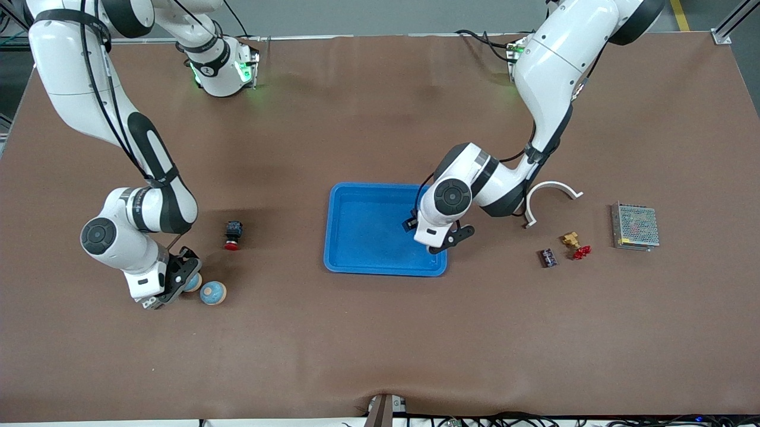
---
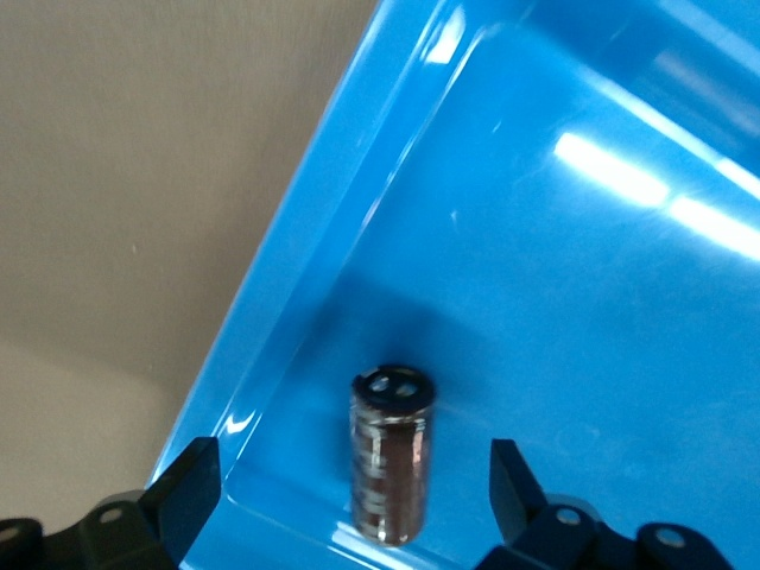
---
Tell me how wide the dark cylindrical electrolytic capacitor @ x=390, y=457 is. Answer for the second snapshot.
0.029 m
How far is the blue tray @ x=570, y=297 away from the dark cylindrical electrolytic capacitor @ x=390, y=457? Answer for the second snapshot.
0.083 m
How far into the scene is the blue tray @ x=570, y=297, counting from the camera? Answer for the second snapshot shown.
0.156 m
